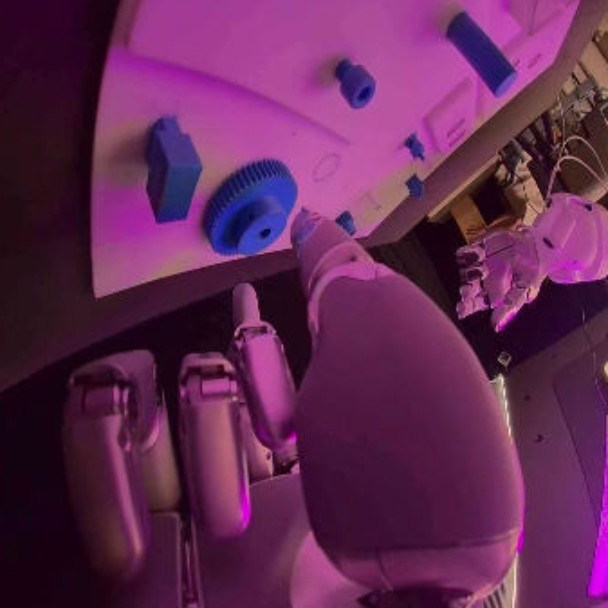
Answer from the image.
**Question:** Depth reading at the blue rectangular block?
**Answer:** 61 millimetres from the camera.

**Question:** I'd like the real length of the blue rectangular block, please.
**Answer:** Estimated 33 millimetres.

